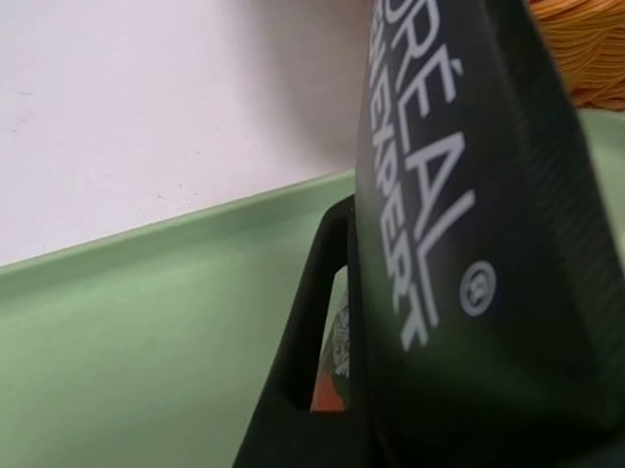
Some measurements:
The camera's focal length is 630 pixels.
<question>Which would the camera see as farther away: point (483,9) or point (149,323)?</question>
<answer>point (149,323)</answer>
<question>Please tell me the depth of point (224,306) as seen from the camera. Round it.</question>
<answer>~19 centimeters</answer>
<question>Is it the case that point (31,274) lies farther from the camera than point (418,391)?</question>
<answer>yes</answer>
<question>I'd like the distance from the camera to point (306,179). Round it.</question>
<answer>~20 centimeters</answer>
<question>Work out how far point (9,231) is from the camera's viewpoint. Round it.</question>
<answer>~22 centimeters</answer>
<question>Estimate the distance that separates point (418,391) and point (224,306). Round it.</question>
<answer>~13 centimeters</answer>
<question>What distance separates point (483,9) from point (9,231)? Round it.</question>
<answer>~20 centimeters</answer>
